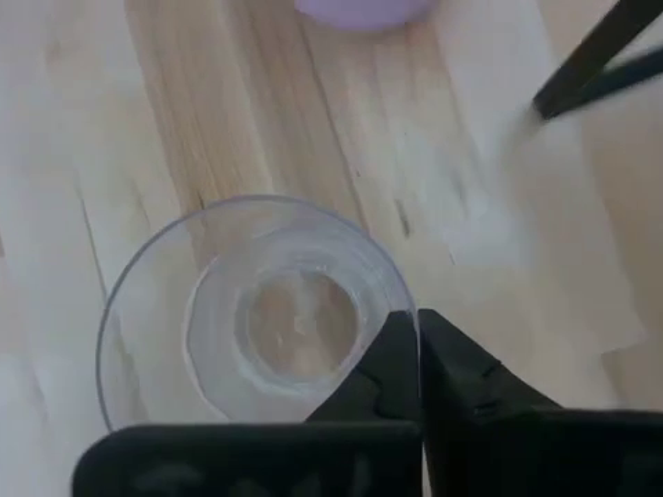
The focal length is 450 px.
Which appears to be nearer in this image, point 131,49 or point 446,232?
point 446,232

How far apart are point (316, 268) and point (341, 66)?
8.9 centimetres

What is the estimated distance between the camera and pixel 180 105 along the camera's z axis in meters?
0.208

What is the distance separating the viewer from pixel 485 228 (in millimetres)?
184

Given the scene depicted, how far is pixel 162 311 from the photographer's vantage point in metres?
0.204

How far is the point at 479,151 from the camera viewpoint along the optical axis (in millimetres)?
186

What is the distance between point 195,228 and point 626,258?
0.183 metres

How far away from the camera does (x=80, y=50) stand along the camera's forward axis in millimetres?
217

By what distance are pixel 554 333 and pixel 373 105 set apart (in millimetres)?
122

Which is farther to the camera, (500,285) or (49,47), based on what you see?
(49,47)

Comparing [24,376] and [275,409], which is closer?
[275,409]

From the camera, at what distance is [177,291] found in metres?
0.203

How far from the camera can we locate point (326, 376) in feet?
0.620

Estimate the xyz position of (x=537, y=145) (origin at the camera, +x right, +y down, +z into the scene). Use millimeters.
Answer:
(86, -43, 182)

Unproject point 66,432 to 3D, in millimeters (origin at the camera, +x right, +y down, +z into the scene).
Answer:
(-119, 84, 209)

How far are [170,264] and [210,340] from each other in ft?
0.127

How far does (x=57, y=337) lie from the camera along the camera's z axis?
0.212 metres

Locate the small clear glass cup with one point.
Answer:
(257, 318)
